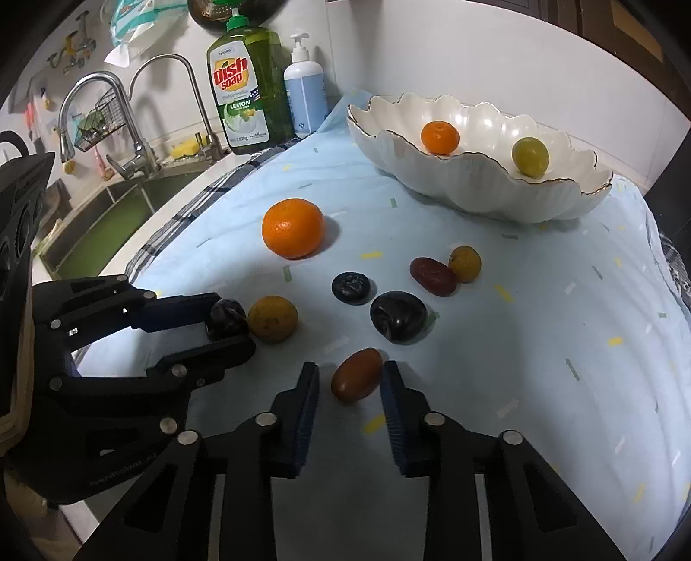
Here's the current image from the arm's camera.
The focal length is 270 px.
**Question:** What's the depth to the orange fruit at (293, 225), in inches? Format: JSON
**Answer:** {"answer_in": 6.6}

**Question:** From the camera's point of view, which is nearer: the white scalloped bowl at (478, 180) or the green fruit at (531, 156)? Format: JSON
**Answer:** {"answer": "white scalloped bowl"}

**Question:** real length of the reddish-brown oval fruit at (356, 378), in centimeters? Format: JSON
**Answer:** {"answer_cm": 2.9}

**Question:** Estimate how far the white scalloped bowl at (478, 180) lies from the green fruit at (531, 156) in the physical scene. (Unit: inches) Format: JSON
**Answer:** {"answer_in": 6.5}

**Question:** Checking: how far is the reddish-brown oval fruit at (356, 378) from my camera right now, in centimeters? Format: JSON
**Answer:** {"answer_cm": 11.6}

